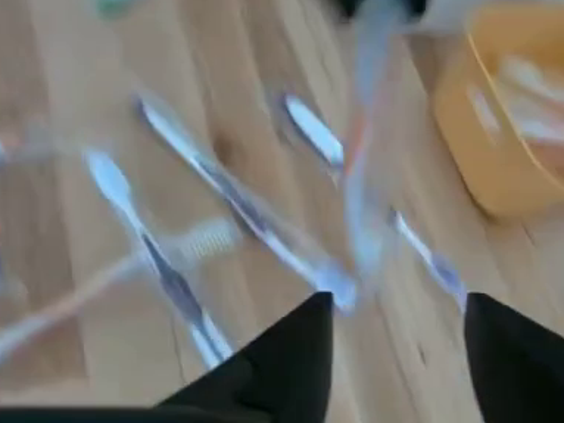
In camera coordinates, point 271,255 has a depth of 29.2 centimeters.
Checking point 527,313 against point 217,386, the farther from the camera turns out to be point 527,313.
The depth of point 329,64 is 36.5 centimeters.
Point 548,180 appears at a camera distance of 26.2 centimeters.
